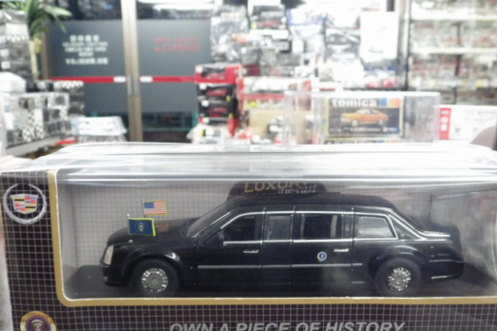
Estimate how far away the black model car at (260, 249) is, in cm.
42.5
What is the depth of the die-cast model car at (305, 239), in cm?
42.5
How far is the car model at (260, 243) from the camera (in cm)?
42.5
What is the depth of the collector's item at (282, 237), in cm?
42.5
